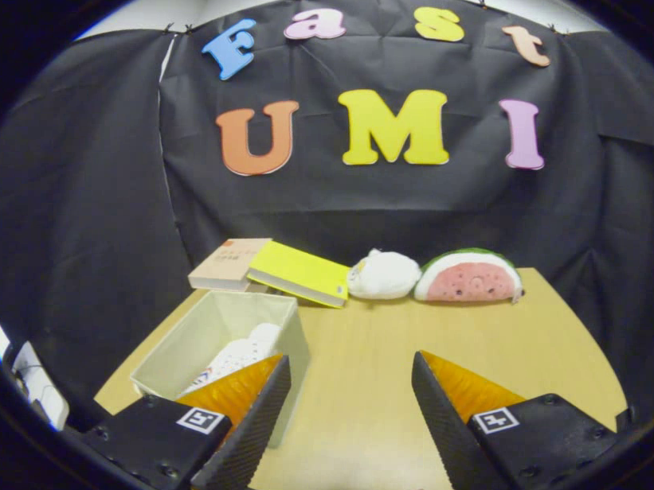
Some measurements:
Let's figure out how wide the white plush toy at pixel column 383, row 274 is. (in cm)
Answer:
about 16.7 centimetres
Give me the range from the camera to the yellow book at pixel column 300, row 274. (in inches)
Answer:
about 23.3 inches
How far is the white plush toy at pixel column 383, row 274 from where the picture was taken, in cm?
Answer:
about 58.1 centimetres
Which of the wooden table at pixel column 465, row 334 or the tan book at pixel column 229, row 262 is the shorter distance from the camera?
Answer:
the wooden table
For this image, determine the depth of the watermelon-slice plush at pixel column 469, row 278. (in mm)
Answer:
about 550 millimetres
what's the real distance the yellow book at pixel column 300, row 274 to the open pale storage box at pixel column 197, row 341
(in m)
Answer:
about 0.297 metres
